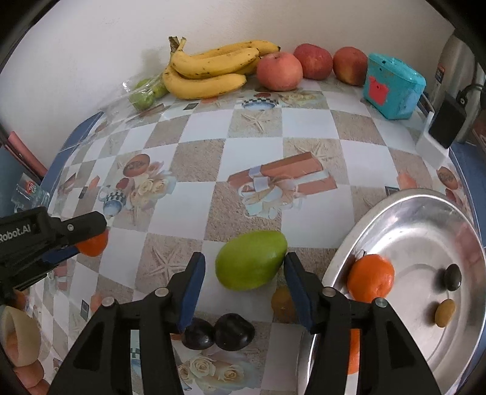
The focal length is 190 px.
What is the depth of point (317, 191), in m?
0.161
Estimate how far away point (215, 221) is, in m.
0.168
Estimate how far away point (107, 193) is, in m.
0.221
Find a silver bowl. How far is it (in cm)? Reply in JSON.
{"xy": [395, 229], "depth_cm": 12.1}
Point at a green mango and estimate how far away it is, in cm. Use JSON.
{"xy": [248, 261], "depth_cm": 11.5}
